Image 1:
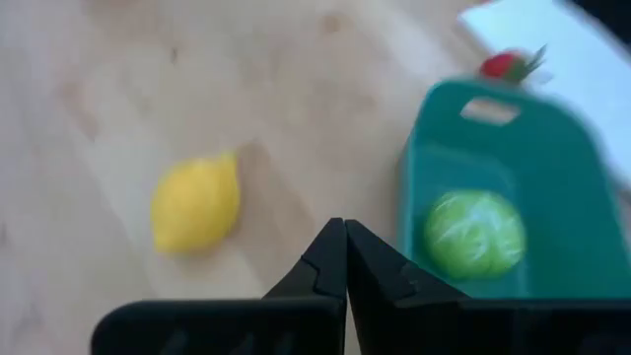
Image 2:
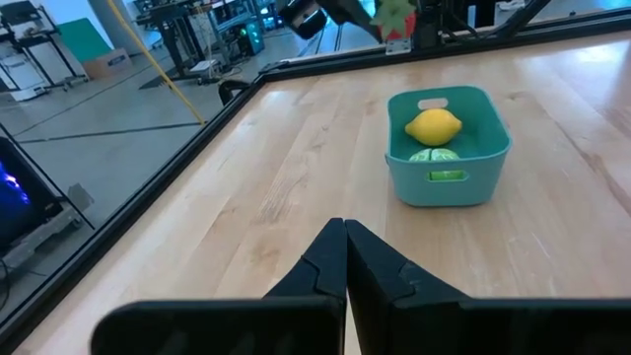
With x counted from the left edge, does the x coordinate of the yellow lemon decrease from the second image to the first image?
Yes.
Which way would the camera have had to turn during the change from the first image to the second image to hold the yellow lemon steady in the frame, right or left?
Right.
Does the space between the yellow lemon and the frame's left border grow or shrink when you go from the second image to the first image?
Shrink.
